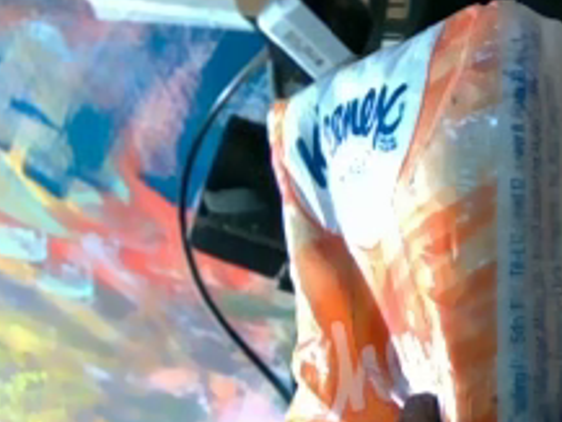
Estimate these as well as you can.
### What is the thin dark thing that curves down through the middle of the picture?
It looks like a black cable.

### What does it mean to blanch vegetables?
Boil briefly, then chill in ice water.

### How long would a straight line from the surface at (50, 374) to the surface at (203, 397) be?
~22.2 cm

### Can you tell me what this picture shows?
It shows a shiny orange and white Kleenex packet beside a black cable and some dark objects, on a surface covered in colorful, paint-like patches.

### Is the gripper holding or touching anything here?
I can't tell for sure, as the gripper isn't clearly visible in this view.

